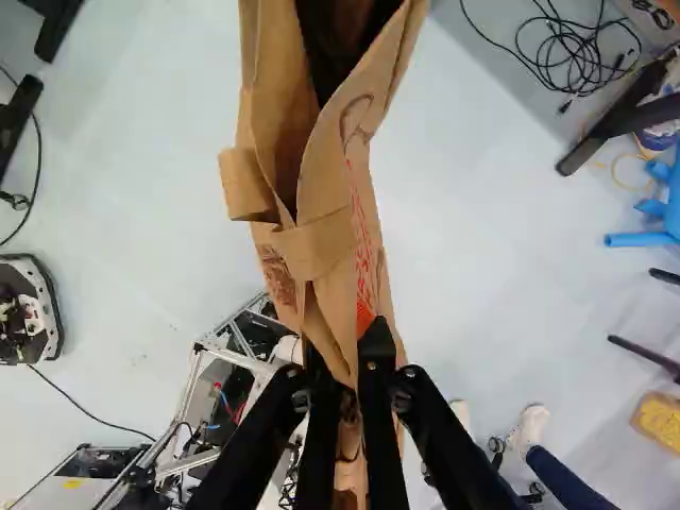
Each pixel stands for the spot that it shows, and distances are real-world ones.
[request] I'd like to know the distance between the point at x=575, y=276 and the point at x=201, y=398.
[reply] Approximately 158.2 centimetres.
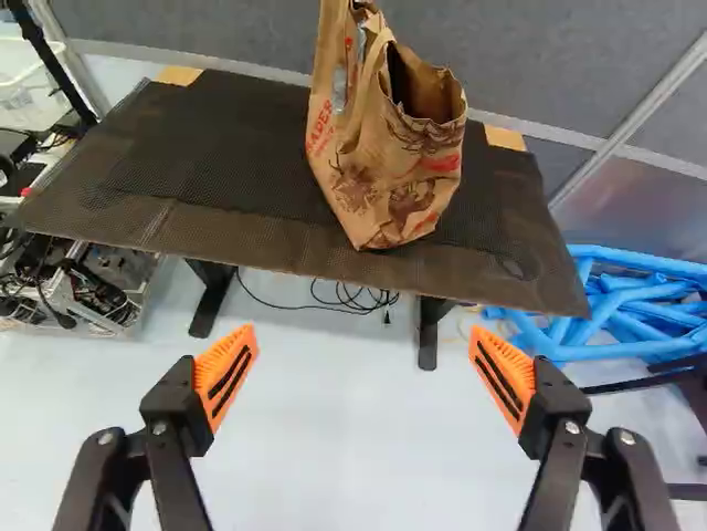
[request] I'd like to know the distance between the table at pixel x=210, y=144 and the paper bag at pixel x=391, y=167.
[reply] Approximately 47.4 centimetres.
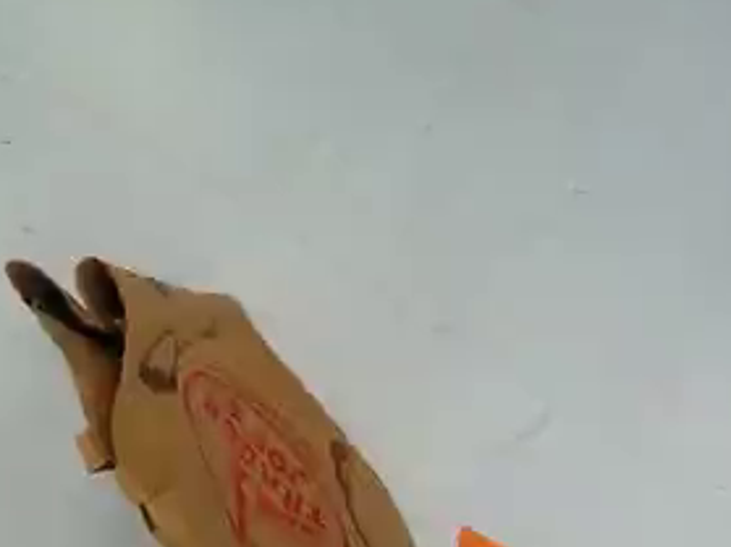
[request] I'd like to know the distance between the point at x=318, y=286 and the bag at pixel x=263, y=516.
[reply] Approximately 31.4 centimetres.
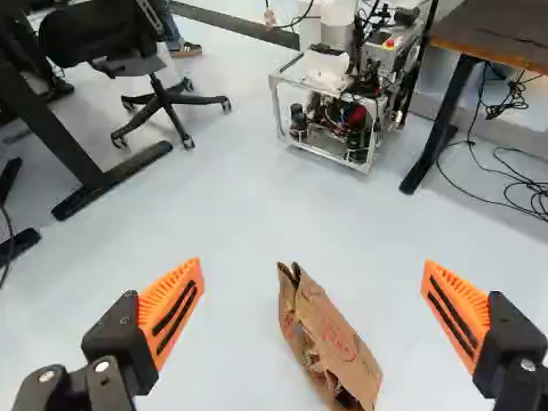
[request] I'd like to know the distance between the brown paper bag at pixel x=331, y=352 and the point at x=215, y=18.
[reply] Approximately 311.6 centimetres.
